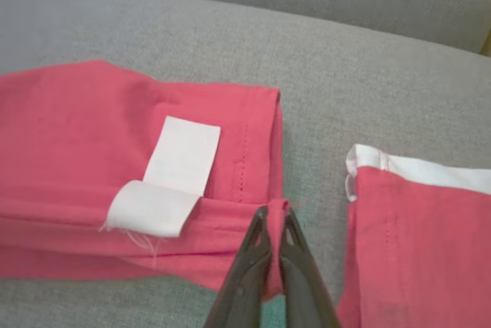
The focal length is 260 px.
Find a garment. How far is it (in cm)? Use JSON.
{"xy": [49, 129], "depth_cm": 12.7}
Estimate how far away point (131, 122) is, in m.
0.126
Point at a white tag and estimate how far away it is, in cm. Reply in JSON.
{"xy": [153, 202], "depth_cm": 10.2}
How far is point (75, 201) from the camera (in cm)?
10.9
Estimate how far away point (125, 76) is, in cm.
13.7
